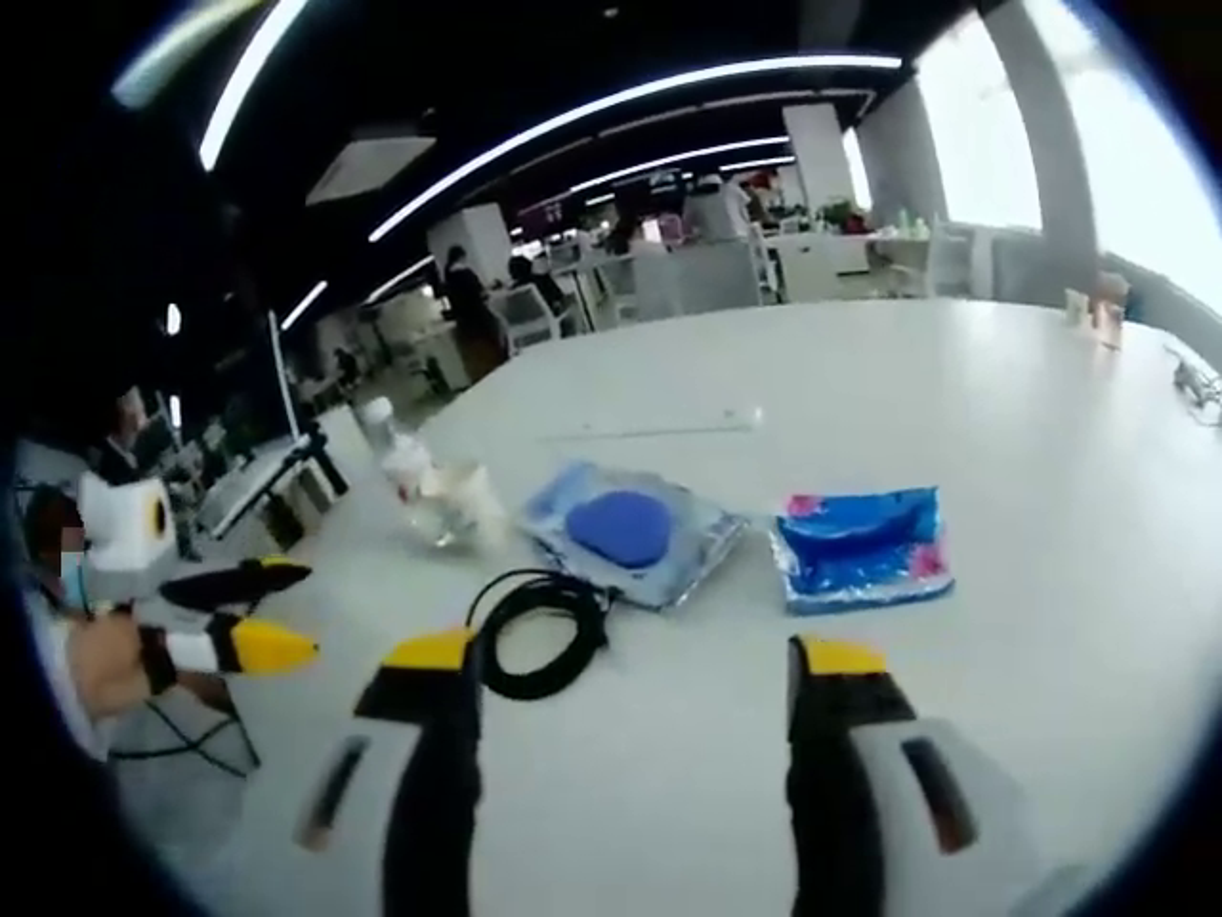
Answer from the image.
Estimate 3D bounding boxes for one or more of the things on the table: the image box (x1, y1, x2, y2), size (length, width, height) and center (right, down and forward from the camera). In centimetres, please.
blue plastic packet: [769, 487, 953, 615]; [13.2, 9.6, 3.8]; [17.7, 5.4, 23.9] cm

